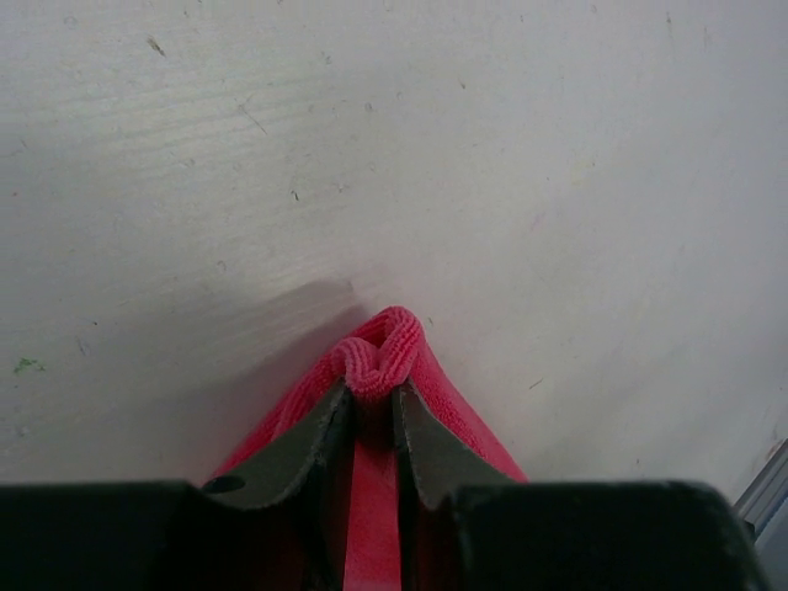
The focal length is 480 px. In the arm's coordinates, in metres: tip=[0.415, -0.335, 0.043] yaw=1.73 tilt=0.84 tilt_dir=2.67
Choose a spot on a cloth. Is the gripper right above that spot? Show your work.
Cloth: at (387, 351)
Spot straight below the gripper: (375, 378)
Offset right in the picture ≈ 0.004 m
Offset up in the picture ≈ 0.008 m
Picture right, in the arm's axes = (cos(yaw), sin(yaw)) = (cos(1.73), sin(1.73)) = (-0.159, 0.987)
Picture up, in the arm's axes = (-sin(yaw), cos(yaw)) = (-0.987, -0.159)
Move = offset right · picture right + offset up · picture up = 0.004 · (-0.159, 0.987) + 0.008 · (-0.987, -0.159) = (-0.009, 0.003) m
Goal = tip + move = (0.415, -0.335) + (-0.009, 0.003) = (0.406, -0.332) m
Length of the move = √((-0.009)² + 0.003²) = 0.009 m
Lined up (within 0.02 m)? 0.009 < 0.02, so yes
